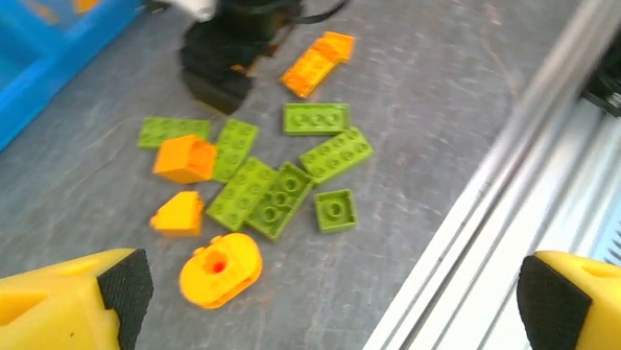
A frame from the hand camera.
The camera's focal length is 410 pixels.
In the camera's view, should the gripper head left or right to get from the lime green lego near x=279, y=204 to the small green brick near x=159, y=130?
left

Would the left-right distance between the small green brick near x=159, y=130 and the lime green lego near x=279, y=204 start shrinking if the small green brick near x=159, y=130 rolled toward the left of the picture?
no

